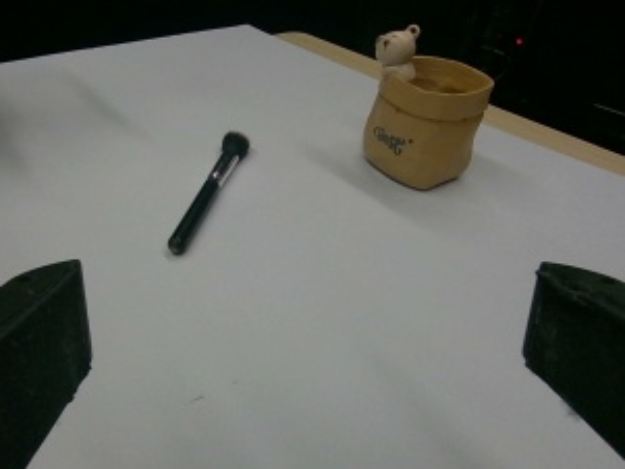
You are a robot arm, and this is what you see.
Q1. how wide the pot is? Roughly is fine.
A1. 0.08 meters, roughly.

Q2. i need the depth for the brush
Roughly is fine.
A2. That's 0.32 meters.

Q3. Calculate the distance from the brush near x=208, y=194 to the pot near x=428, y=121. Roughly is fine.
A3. Approximately 0.16 meters.

